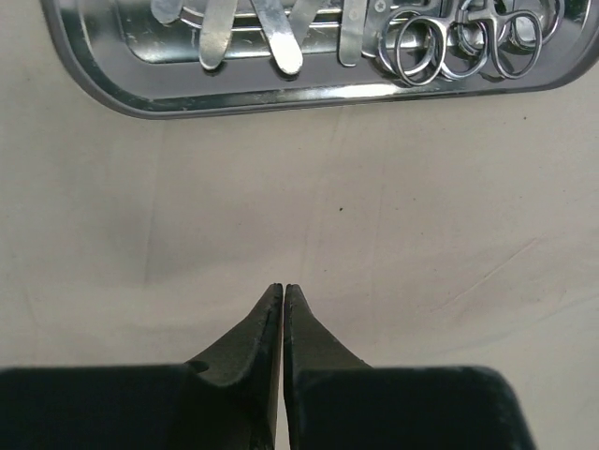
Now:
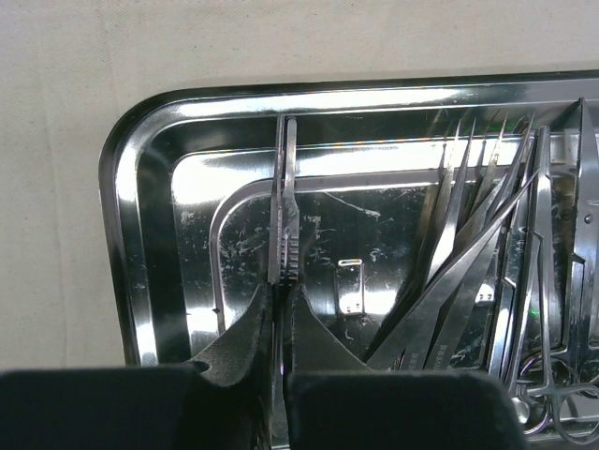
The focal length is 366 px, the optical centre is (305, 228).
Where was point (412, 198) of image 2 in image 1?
out of view
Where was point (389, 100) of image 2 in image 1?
out of view
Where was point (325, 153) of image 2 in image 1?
out of view
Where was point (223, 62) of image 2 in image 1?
out of view
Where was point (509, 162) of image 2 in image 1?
out of view
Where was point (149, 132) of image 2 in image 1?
out of view
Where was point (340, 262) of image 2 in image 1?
out of view
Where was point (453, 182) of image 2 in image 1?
out of view
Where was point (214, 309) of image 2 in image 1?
out of view
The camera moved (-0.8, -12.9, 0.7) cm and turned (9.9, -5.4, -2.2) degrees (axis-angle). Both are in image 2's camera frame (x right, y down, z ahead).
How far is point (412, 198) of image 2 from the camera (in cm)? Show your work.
Same point in image 1: out of view, so can't triangulate
Depth ≈ 15.0 cm
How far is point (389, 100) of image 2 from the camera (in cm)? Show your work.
Same point in image 1: out of view, so can't triangulate
Depth ≈ 14.1 cm
